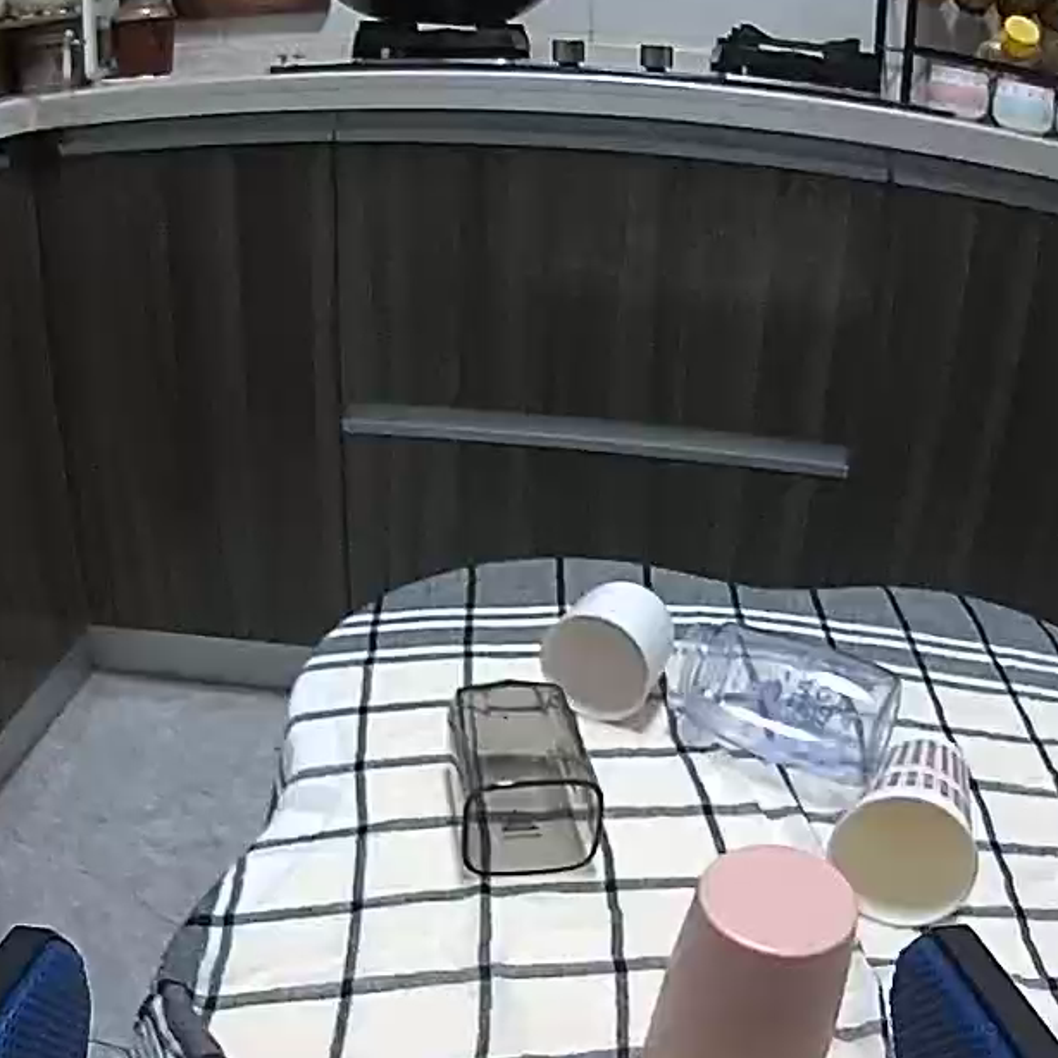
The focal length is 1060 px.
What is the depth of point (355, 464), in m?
1.268
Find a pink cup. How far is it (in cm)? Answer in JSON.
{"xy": [745, 1000], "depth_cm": 34.2}
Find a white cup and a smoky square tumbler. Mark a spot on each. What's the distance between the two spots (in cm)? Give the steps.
White cup: pixel (607, 650), depth: about 60.6 cm
Smoky square tumbler: pixel (524, 779), depth: about 49.3 cm
Difference across the image: about 7.9 cm
Depth difference = 60.6 - 49.3 = 11.3 cm
Straight-line distance = sqrt(difference across the image^2 + depth difference^2) = sqrt(7.9^2 + 11.3^2) = 13.8 cm
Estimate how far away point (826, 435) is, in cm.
115.9
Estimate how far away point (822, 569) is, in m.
1.245
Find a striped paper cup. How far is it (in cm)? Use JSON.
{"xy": [907, 829], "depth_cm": 46.7}
